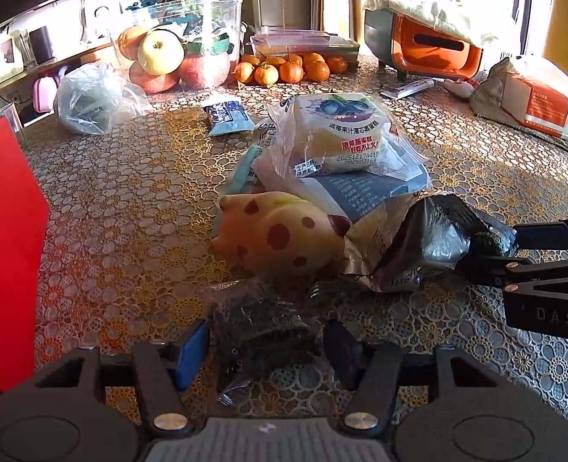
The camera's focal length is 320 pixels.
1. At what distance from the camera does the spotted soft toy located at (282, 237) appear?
I'd estimate 6.0 in.
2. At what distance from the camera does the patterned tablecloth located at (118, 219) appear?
I'd estimate 9.5 in.
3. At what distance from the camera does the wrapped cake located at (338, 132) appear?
I'd estimate 7.2 in.
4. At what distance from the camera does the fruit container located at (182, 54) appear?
I'd estimate 15.6 in.
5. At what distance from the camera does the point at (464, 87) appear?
I'd estimate 17.1 in.
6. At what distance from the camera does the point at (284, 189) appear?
I'd estimate 7.9 in.
